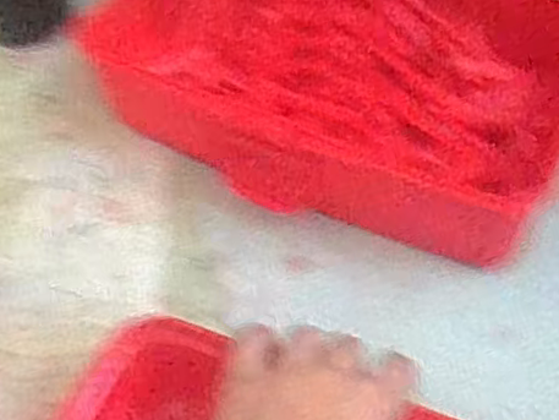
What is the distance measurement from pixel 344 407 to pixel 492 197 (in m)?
0.24

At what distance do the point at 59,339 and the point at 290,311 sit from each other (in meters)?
0.15

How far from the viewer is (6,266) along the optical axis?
1.765 ft

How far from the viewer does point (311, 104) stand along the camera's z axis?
1.858ft

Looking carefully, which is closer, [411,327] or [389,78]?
[411,327]

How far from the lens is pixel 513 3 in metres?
0.57

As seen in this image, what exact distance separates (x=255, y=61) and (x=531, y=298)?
0.861ft

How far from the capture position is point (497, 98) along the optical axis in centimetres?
54.8

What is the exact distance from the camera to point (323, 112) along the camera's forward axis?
0.56 metres

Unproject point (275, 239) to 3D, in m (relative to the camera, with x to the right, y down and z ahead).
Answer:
(-0.002, 0.020, 0.540)

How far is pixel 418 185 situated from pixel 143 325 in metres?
0.22

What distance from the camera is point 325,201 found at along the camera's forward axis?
550 millimetres

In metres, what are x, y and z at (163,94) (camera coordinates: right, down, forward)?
(-0.087, -0.086, 0.572)

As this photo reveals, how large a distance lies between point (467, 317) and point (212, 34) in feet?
0.93

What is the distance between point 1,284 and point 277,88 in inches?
9.29

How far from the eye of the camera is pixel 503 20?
568 millimetres

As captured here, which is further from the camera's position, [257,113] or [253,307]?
[257,113]

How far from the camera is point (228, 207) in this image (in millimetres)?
552

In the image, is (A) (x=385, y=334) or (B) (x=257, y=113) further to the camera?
(B) (x=257, y=113)

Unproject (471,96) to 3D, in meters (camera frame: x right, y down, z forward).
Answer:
(0.142, -0.084, 0.555)

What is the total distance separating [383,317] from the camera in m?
0.51
